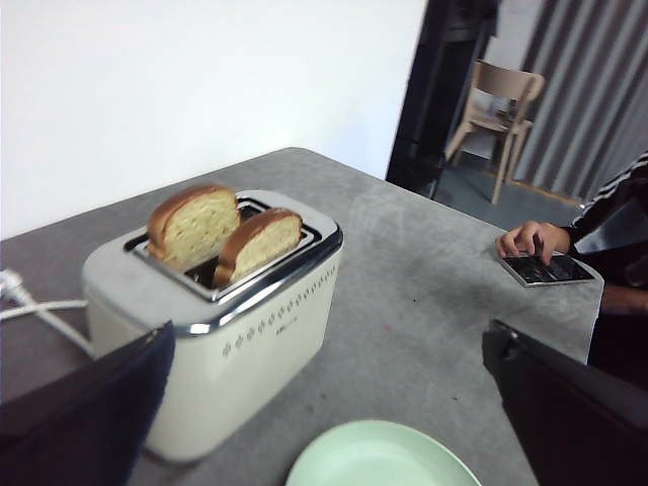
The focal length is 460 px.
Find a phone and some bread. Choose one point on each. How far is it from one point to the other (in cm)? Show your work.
Phone: at (528, 268), depth ≈ 85.0 cm
Bread: at (189, 227), depth ≈ 43.9 cm
Difference across the image ≈ 50.1 cm
Depth difference = 85.0 − 43.9 = 41.1 cm
Straight-line distance = √(difference across the image² + depth difference²) = √(50.1² + 41.1²) = 64.8 cm
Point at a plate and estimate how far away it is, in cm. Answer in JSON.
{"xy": [377, 453], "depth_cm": 47.1}
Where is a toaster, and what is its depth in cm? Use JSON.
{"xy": [246, 334], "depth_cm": 39.9}
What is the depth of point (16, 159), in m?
0.657
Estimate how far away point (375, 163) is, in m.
1.732
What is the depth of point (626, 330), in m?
0.979
